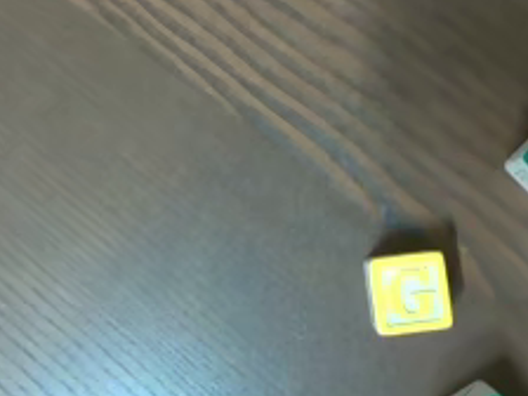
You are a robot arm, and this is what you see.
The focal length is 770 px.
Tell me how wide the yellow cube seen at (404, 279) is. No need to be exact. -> 30 millimeters.
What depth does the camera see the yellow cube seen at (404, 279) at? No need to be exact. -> 306 millimeters.
